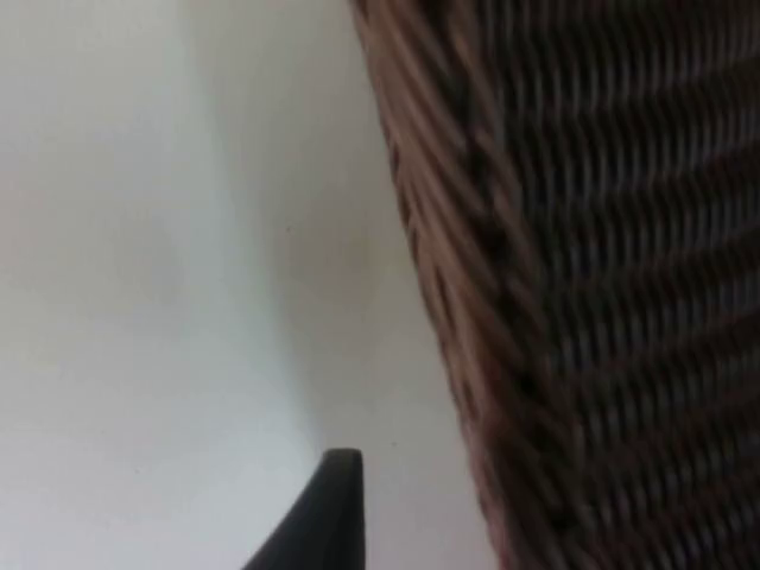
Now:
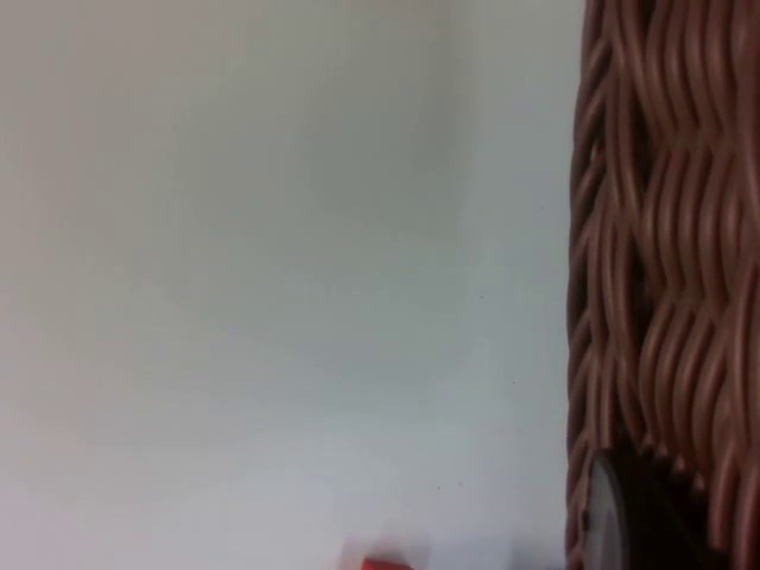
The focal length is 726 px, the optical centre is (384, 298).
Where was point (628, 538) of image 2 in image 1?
on the gripper
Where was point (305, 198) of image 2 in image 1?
out of view
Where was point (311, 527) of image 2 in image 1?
out of view
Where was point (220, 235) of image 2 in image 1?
out of view
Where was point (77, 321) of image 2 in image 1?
out of view
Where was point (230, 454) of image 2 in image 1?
out of view
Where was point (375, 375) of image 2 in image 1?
out of view
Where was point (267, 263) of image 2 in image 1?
out of view
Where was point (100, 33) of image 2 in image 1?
out of view
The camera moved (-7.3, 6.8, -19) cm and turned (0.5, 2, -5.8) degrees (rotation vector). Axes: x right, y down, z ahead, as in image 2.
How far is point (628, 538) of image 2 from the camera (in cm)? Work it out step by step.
Same point in image 1: it moves with the camera, so can't triangulate
Depth by eye ≈ 11.1 cm
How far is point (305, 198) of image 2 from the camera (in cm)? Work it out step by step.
Same point in image 1: out of view, so can't triangulate
Depth by eye ≈ 33.1 cm
